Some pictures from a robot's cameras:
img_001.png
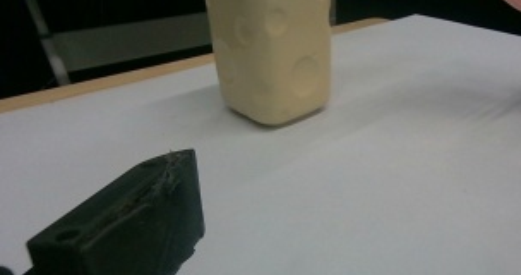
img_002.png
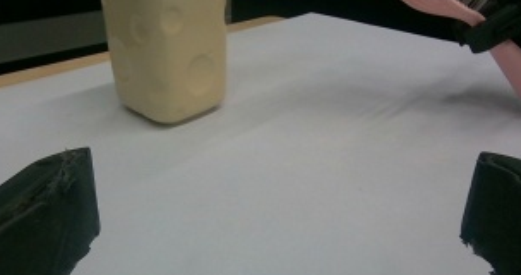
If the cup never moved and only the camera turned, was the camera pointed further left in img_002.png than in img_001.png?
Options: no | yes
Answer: no
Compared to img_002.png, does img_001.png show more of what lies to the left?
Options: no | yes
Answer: yes
